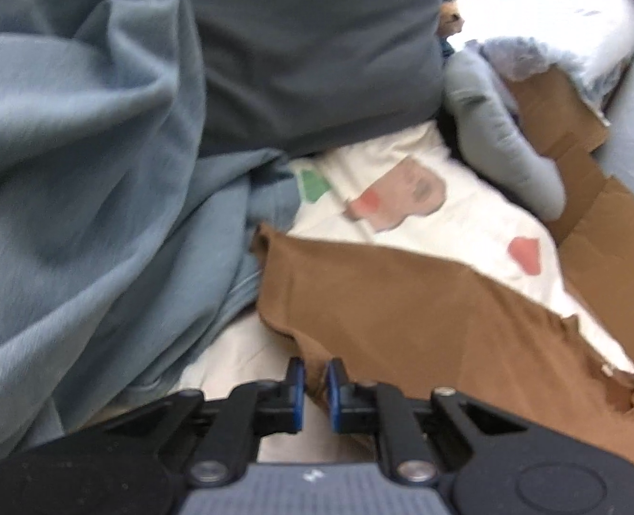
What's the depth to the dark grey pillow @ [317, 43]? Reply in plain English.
11.9in.
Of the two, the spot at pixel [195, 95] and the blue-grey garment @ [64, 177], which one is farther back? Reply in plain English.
The spot at pixel [195, 95], by depth.
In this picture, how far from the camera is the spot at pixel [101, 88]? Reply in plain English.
Somewhere near 5.2in.
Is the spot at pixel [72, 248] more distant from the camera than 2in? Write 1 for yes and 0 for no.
1
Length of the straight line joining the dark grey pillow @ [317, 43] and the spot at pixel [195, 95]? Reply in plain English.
Roughly 6.0in.
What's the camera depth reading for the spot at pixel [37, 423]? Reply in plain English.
The spot at pixel [37, 423] sits about 3.6in away.
